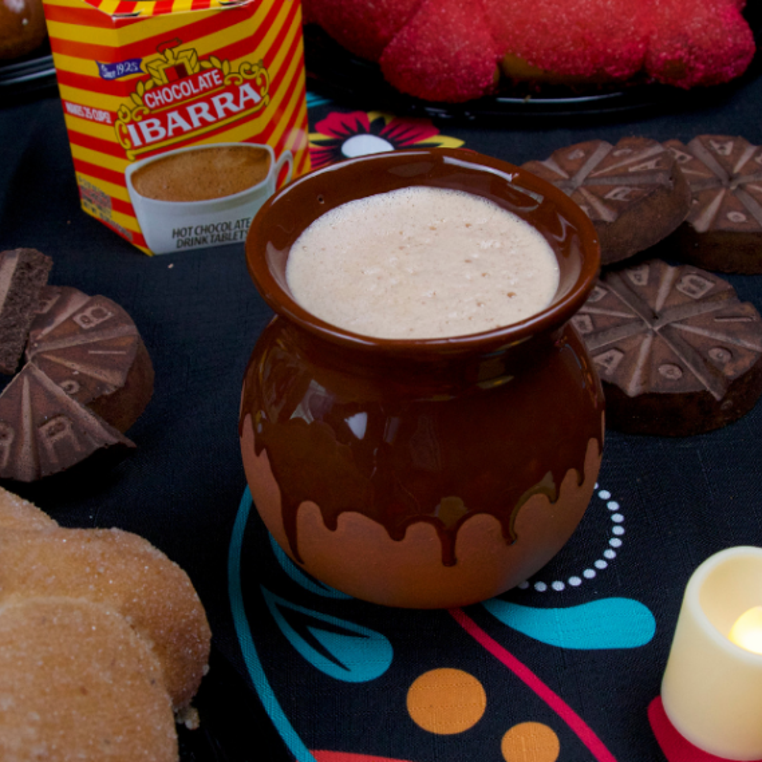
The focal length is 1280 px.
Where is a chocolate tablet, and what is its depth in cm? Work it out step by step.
Position in the image: (672, 350)
Opposite edges: (589, 295), (754, 402)
Apparent span = sqrt((754 - 589)**2 + (402 - 295)**2) = 197 px
Physical span ~ 5.6 cm
Distance = focal length * physical span / apparent span = 1280 * 5.6 / 197 = 36.4 cm
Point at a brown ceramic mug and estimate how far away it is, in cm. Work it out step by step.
Position in the image: (422, 409)
Opposite edges: (418, 605), (430, 150)
Apparent span = sqrt((430 - 418)**2 + (605 - 150)**2) = 455 px
Physical span ~ 10.1 cm
Distance = focal length * physical span / apparent span = 1280 * 10.1 / 455 = 28.4 cm
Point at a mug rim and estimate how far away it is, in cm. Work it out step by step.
Position in the image: (441, 343)
Opposite edges: (247, 264), (600, 257)
Apparent span = sqrt((600 - 247)**2 + (264 - 257)**2) = 353 px
Physical span ~ 7.5 cm
Distance = focal length * physical span / apparent span = 1280 * 7.5 / 353 = 27.2 cm
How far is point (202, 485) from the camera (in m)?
0.353
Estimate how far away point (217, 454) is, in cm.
36.3
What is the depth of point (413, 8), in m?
0.471
